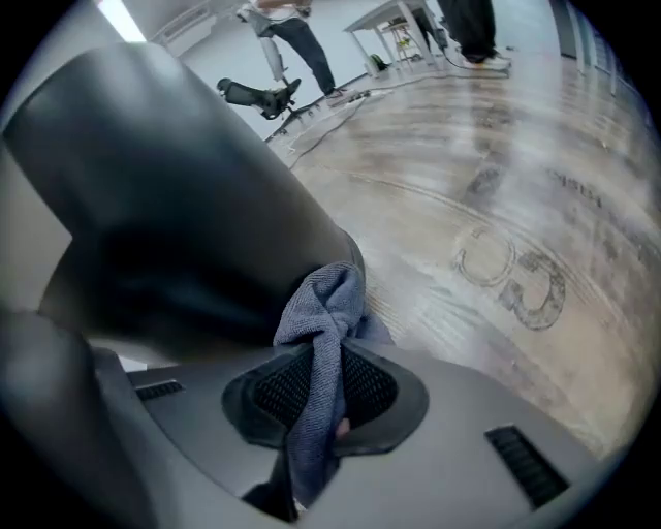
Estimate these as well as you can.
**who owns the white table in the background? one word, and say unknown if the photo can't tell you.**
unknown

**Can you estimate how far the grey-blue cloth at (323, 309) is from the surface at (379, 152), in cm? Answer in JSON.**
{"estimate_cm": 32.2}

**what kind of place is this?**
it's an indoor room with white walls and a shiny, worn-looking floor.

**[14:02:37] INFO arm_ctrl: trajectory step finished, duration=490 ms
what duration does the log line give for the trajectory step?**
490 ms

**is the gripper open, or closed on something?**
closed on something

